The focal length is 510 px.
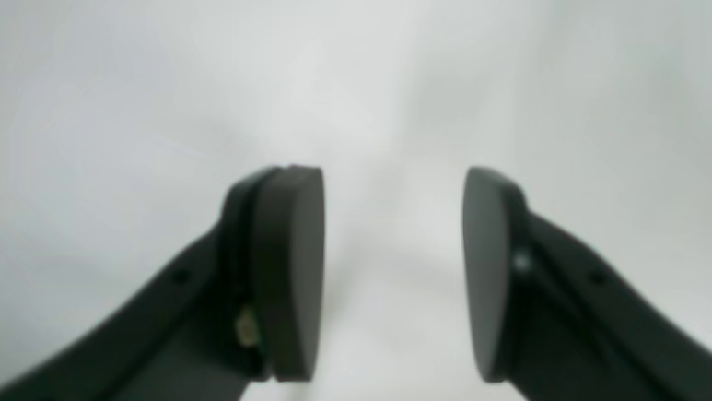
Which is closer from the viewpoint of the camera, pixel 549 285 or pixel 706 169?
pixel 549 285

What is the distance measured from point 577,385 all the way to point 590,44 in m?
0.19

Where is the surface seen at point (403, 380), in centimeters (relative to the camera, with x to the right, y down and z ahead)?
(2.1, 7.8, 21.4)

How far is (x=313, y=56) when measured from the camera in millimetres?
249

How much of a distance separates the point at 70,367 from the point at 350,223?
17.1cm

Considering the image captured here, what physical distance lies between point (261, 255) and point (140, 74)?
0.22 metres

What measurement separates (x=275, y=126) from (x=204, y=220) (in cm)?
5.7

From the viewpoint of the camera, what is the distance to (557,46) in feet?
0.73

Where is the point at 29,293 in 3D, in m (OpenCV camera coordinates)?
(-0.163, 0.047, 0.261)

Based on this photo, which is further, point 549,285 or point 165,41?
point 165,41

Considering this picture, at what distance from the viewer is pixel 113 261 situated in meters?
0.25

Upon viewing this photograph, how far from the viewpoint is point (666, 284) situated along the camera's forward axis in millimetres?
197

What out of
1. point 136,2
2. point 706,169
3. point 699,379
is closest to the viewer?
point 699,379

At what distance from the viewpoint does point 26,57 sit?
287 mm

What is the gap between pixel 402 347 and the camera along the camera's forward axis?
21.6cm

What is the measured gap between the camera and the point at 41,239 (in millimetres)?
265

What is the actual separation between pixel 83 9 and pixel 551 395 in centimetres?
30.0

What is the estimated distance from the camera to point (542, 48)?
225 mm

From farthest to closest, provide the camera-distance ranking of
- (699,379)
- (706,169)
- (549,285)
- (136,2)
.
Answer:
(136,2)
(706,169)
(549,285)
(699,379)

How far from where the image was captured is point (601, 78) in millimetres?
217

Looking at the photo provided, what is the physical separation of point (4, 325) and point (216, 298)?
9.36 inches

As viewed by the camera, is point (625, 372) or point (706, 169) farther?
point (706, 169)

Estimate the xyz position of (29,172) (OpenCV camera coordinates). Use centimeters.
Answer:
(-16.8, -1.4, 27.4)
